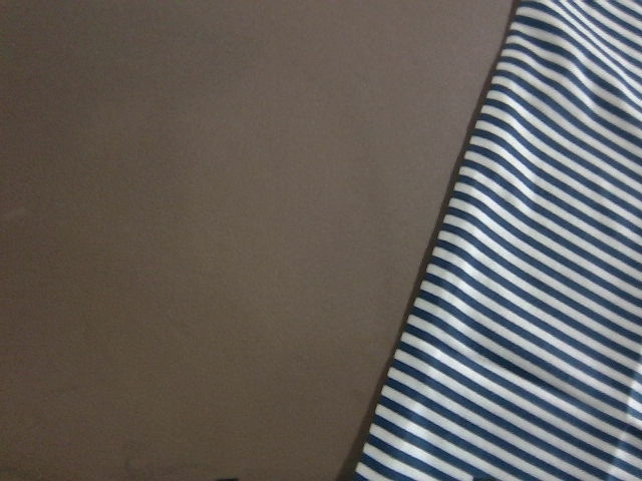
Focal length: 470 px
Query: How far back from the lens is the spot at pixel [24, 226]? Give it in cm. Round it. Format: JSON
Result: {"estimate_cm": 15}
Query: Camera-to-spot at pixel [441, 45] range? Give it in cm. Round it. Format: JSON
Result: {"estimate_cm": 18}
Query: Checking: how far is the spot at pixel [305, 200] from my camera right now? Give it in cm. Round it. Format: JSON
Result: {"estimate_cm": 17}
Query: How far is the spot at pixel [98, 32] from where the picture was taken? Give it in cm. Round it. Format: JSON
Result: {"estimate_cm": 16}
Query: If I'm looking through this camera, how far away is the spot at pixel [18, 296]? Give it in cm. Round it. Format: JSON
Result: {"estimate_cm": 15}
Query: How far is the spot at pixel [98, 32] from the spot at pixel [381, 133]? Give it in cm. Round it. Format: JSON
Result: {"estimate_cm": 11}
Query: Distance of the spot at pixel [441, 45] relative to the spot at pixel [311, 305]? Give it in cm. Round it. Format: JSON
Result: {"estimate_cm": 11}
